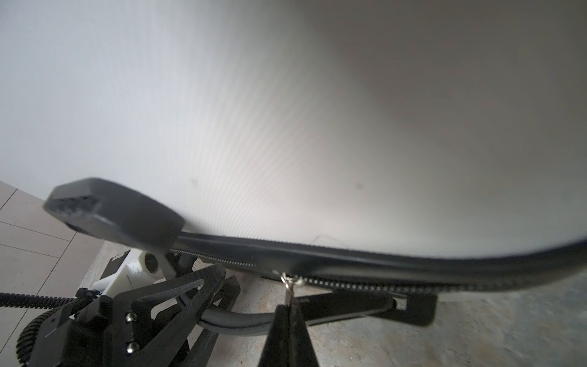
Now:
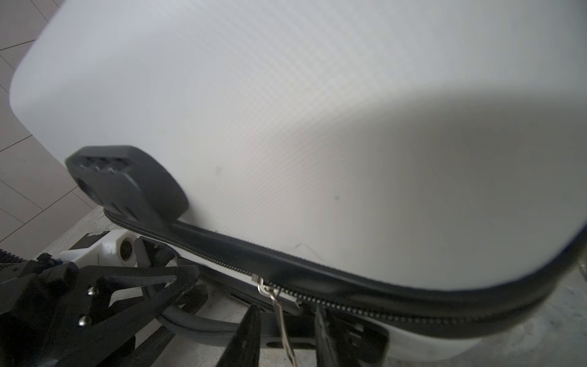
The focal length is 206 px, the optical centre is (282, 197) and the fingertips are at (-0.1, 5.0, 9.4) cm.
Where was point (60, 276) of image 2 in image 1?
[96, 313]
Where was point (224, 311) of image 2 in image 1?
[259, 292]
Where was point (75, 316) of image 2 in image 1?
[122, 346]
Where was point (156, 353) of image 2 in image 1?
[209, 350]
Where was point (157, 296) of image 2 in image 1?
[192, 304]
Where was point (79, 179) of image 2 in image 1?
[66, 223]
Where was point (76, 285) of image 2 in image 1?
[113, 315]
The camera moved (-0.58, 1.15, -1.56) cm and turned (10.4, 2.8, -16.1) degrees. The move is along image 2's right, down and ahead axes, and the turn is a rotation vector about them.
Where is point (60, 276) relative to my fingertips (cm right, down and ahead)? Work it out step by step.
Same point in image 1: (96, 313)
Lens distortion: small, but non-square pixels can throw off triangulation
Depth ≈ 14.6 cm
Right of the camera ≈ -15.8 cm
Down from the camera ≈ 5.2 cm
Offset = (right, down, depth) - fingertips = (-15.8, 5.2, 14.6) - (-0.1, 5.0, 9.4) = (-15.7, 0.2, 5.2) cm
If I closed now, would that point be between the fingertips? no
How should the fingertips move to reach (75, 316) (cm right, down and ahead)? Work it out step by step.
Same point in image 1: (122, 346)
Lens distortion: small, but non-square pixels can throw off triangulation
Depth ≈ 13.7 cm
Right of the camera ≈ -13.8 cm
Down from the camera ≈ 7.4 cm
Offset = (right, down, depth) - fingertips = (-13.8, 7.4, 13.7) - (-0.1, 5.0, 9.4) = (-13.7, 2.4, 4.3) cm
If I closed now, would that point be between the fingertips? no
